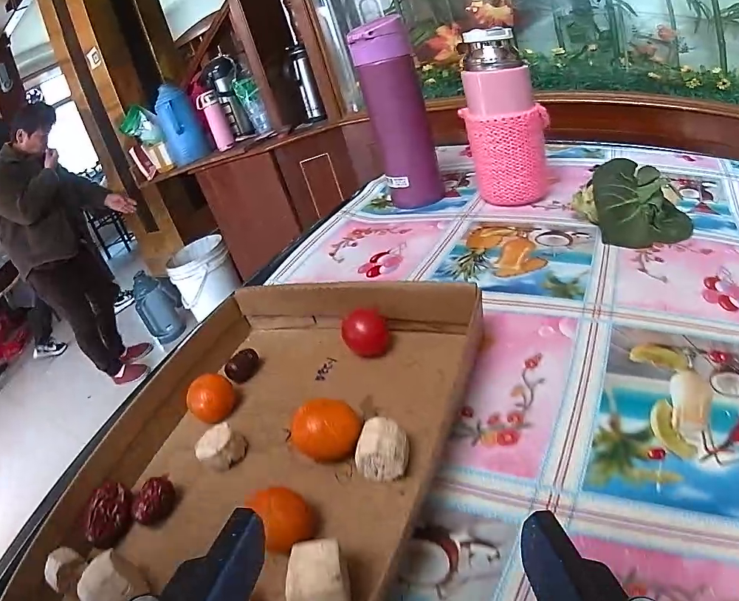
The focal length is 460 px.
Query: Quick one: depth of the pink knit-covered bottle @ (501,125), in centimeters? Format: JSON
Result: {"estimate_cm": 40.2}
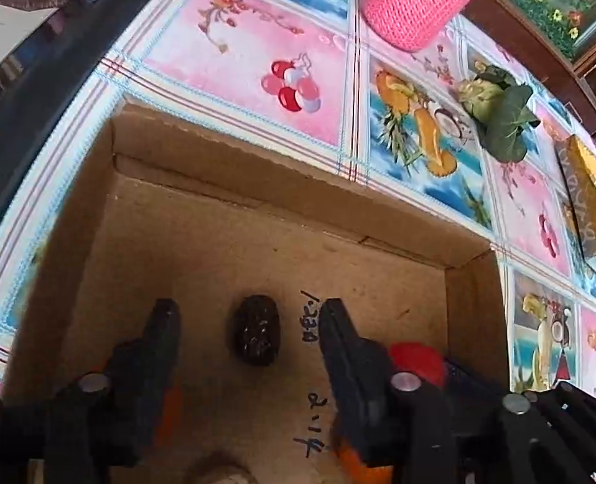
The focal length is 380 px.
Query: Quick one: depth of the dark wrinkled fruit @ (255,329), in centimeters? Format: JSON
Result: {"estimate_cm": 14.5}
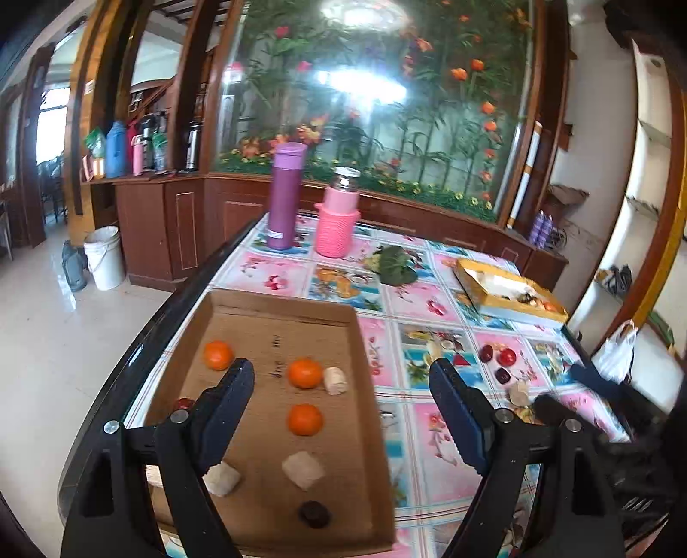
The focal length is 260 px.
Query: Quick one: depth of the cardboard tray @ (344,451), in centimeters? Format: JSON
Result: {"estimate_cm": 21.6}
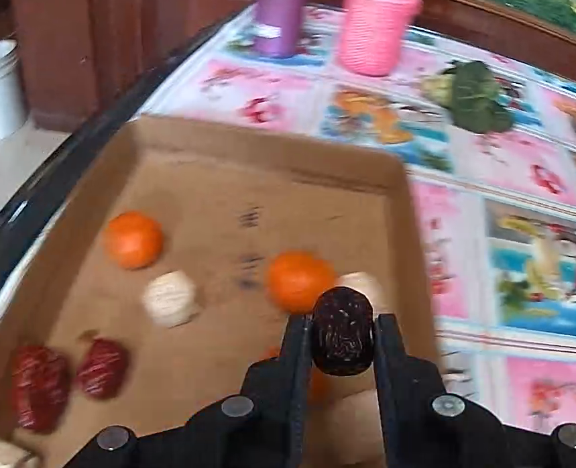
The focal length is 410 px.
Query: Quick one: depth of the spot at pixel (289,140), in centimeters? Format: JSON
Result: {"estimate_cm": 28.2}
